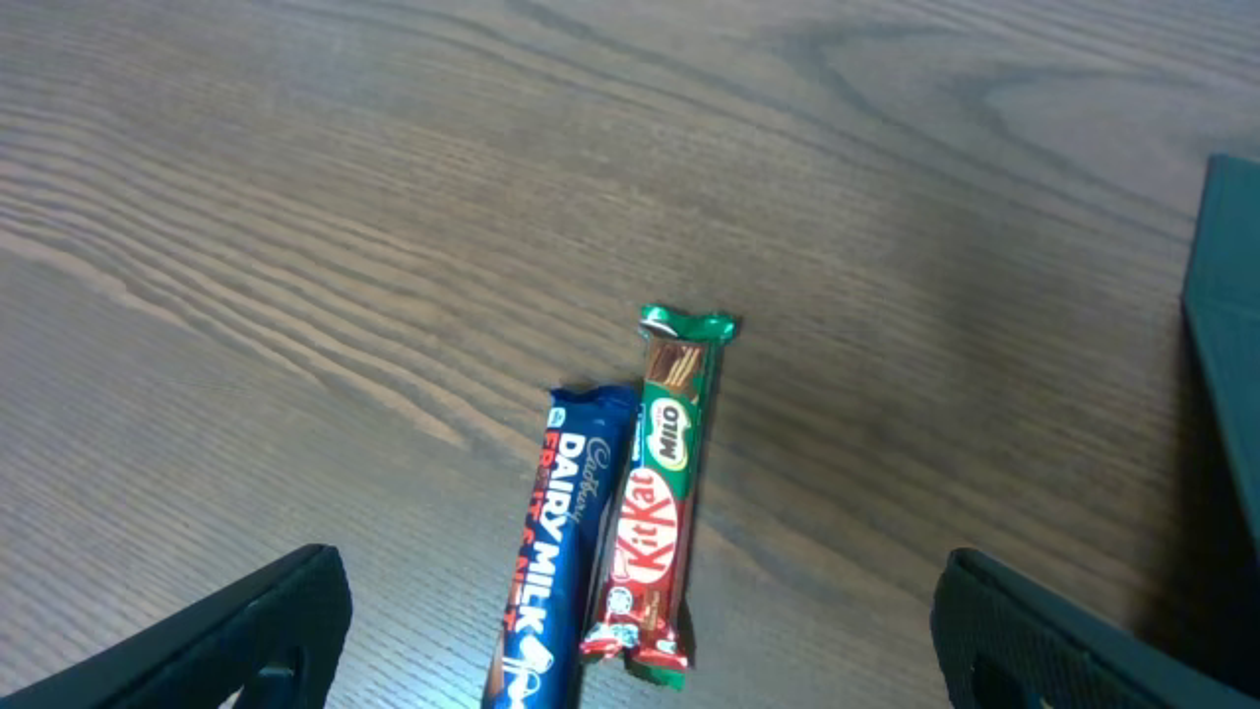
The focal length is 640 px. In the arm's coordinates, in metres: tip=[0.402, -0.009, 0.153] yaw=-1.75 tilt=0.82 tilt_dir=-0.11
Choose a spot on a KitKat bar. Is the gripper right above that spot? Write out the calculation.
KitKat bar: at (632, 633)
Spot straight below the gripper: (658, 590)
Error right in the picture ≈ -0.009 m
Error up in the picture ≈ -0.015 m
Picture right, in the arm's axes = (cos(yaw), sin(yaw)) = (cos(-1.75), sin(-1.75)) = (-0.178, -0.984)
Picture up, in the arm's axes = (-sin(yaw), cos(yaw)) = (0.984, -0.178)
Move = error right × picture right + error up × picture up = -0.009 × (-0.178, -0.984) + (-0.015) × (0.984, -0.178) = (-0.013, 0.012) m
New position = tip + move = (0.402, -0.009) + (-0.013, 0.012) = (0.389, 0.003) m
Distance to move = √((-0.013)² + 0.012²) = 0.018 m
Lined up (within 0.02 m)? 0.018 < 0.02, so yes
